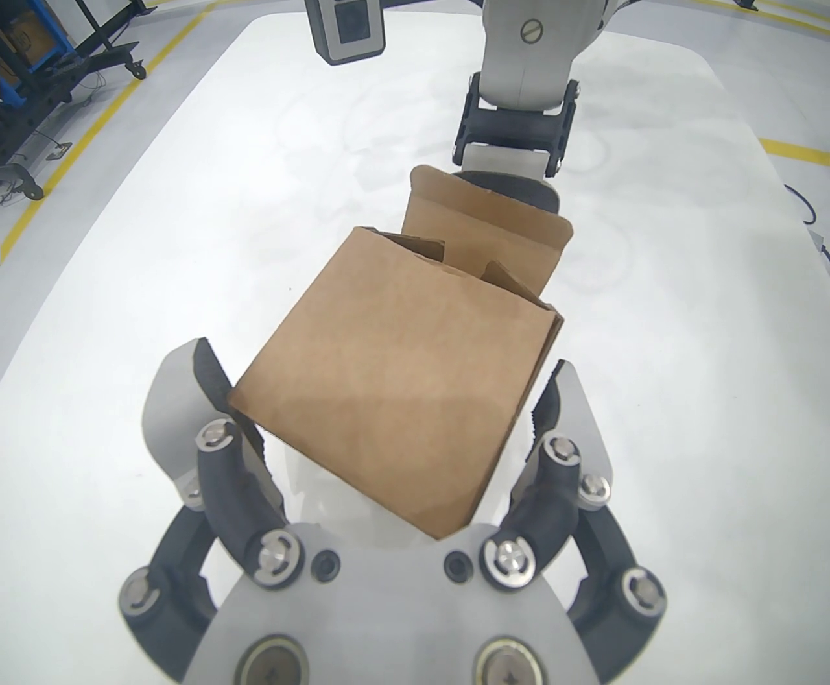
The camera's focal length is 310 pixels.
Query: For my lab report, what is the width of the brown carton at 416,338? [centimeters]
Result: About 8.0 cm.
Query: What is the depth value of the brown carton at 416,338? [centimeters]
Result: About 10.0 cm.
